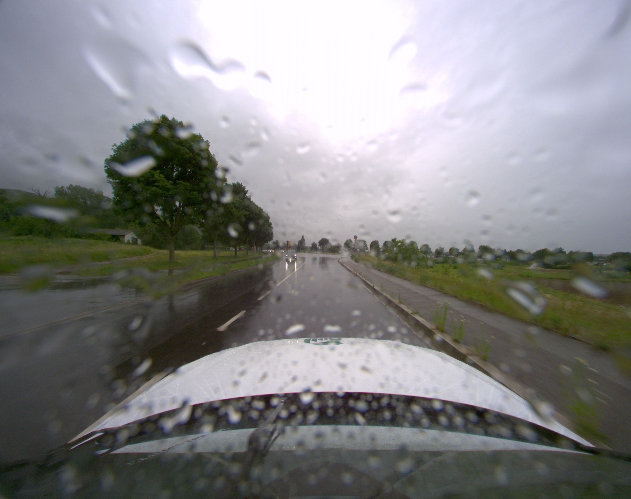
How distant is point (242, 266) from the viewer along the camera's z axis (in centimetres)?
1999

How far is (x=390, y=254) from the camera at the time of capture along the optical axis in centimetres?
2724

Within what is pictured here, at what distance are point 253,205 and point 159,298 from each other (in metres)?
30.1

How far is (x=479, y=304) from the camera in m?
5.84

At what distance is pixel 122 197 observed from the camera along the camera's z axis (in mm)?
18247

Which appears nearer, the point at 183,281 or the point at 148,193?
the point at 183,281

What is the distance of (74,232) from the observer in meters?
61.3

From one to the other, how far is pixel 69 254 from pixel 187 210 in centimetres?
911

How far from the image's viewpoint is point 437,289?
802 cm

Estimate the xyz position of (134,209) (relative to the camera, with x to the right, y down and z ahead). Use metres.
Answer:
(-14.76, -3.00, 18.80)

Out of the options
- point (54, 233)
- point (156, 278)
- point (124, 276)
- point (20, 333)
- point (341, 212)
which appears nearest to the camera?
point (20, 333)

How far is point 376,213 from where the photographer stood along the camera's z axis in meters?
38.2

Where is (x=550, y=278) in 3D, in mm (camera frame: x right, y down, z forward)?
(55411, 7310, 56826)

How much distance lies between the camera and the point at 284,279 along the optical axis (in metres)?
12.9

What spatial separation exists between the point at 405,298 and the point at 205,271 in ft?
41.7

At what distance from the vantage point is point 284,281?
12.4 m

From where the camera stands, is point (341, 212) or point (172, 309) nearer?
point (172, 309)

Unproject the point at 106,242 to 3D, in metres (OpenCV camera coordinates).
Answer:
(-59.32, -1.47, 65.56)

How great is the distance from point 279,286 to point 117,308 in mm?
5382

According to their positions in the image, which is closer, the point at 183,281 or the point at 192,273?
the point at 183,281

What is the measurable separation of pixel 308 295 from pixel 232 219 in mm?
23993

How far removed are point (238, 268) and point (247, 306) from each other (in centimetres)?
1162

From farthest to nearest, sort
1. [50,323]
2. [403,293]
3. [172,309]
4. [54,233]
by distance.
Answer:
[54,233] > [172,309] > [403,293] > [50,323]
